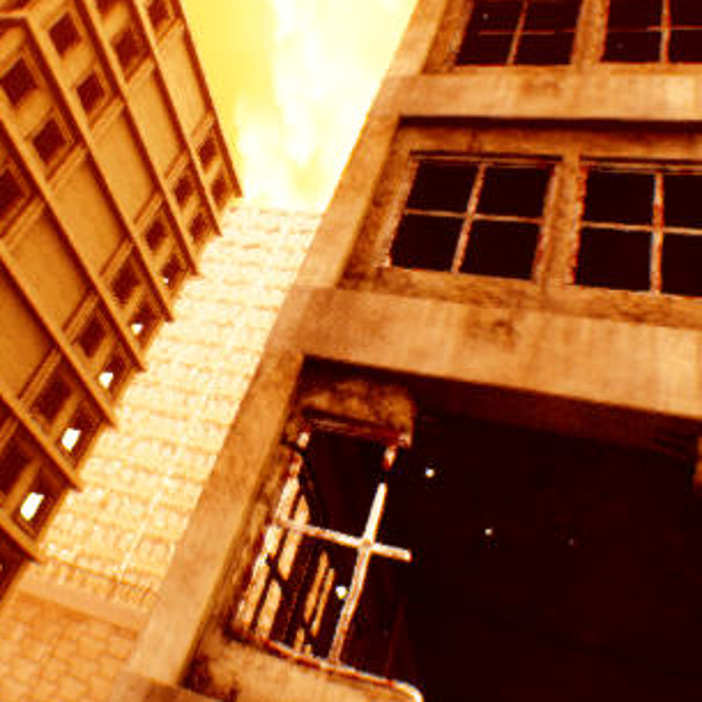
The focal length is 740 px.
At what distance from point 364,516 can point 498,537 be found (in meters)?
1.29

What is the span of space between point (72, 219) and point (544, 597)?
2347cm

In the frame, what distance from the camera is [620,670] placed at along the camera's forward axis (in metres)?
9.41

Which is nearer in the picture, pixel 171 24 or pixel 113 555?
pixel 171 24

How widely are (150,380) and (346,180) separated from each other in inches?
2850

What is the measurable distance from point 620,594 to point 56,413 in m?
24.3

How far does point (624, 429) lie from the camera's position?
16.8 feet

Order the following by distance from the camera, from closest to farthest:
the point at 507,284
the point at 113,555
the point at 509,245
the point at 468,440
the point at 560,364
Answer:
1. the point at 560,364
2. the point at 507,284
3. the point at 468,440
4. the point at 509,245
5. the point at 113,555

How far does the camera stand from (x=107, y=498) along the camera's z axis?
223ft

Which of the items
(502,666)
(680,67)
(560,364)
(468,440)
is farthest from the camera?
(502,666)

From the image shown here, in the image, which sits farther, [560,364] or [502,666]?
[502,666]

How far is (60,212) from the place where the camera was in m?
25.4

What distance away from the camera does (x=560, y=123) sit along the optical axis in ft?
22.4

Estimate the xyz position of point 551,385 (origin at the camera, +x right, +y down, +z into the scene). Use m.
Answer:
(1.28, 0.19, 5.08)

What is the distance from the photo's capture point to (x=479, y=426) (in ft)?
20.1

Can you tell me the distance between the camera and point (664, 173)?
254 inches

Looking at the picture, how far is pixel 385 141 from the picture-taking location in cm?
696

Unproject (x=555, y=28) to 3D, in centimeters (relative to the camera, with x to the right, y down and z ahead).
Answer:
(259, -417, 944)

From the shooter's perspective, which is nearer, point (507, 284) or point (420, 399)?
point (420, 399)

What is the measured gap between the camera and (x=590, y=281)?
8.71 m

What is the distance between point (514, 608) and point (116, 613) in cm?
4874

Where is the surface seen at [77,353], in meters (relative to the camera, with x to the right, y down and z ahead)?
(-10.90, 0.02, 28.15)

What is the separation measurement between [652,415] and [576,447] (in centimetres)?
110
